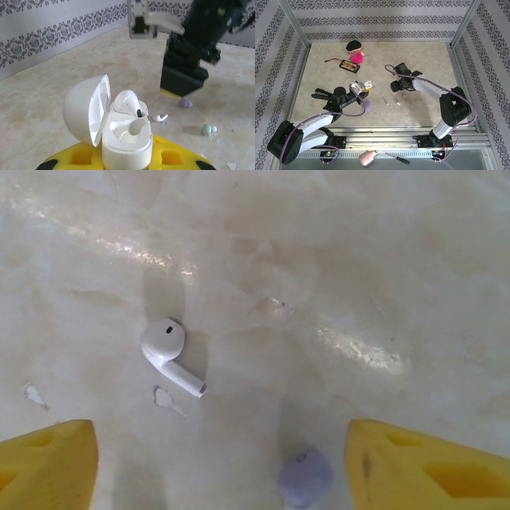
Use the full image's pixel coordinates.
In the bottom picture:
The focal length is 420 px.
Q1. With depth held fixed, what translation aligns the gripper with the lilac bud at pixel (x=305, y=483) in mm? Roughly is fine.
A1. The end effector points straight at the lilac bud at pixel (x=305, y=483) after shifting 31 mm to the right and 59 mm down.

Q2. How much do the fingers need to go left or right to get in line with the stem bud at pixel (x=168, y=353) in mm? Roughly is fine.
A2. The left-right offset of the stem bud at pixel (x=168, y=353) with respect to the end effector is 19 mm to the left.

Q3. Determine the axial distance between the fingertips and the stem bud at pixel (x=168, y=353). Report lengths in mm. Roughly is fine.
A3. Counting only the direction the gripper points, the stem bud at pixel (x=168, y=353) is ahead of the jaw tips by 59 mm.

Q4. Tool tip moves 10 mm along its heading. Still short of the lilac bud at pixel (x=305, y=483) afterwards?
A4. Yes

